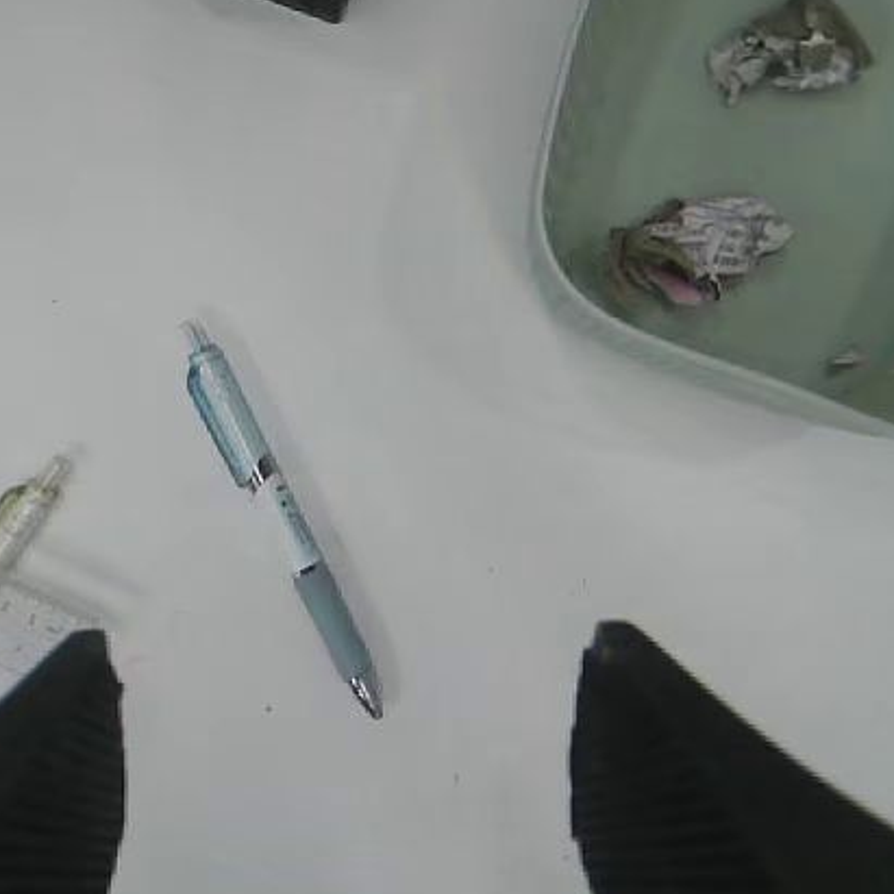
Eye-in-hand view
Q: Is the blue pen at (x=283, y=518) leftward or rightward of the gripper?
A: left
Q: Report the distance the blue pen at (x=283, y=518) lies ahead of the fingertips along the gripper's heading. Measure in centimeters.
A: 22.0
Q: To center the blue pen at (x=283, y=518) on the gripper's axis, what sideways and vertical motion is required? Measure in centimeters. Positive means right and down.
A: (-1.6, 10.3)
